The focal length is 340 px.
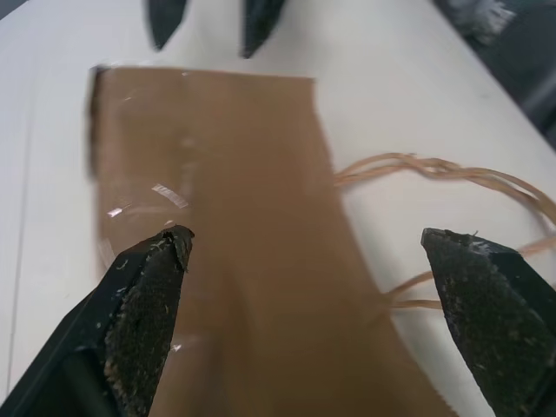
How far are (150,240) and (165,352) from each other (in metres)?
0.027

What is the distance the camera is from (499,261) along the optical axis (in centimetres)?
7.1

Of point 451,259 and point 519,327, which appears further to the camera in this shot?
point 451,259

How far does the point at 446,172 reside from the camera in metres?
0.194

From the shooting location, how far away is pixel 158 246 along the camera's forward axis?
0.269 feet

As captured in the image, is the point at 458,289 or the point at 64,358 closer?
the point at 64,358

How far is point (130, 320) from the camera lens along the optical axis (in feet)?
0.212

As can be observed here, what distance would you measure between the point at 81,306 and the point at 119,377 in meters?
0.015

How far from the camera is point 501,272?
0.069 metres

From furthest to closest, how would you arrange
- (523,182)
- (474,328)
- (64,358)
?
(523,182) > (474,328) > (64,358)

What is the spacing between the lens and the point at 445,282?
0.090 meters

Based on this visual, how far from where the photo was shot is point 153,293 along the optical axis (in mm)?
75

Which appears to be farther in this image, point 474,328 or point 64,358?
point 474,328

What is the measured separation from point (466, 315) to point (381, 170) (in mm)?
127

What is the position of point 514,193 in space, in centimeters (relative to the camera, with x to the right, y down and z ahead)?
(12.7, -1.0, 18.2)

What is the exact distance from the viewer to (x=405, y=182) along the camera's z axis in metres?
0.192

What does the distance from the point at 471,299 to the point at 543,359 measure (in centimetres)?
1.9

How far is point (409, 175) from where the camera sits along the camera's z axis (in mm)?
195

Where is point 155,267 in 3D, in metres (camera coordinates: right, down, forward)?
(-0.027, 0.013, 0.077)

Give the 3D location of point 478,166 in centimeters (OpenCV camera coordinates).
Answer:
(11.3, -2.5, 19.2)

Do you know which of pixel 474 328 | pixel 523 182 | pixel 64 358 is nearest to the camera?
pixel 64 358

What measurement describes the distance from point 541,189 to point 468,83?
0.277 ft
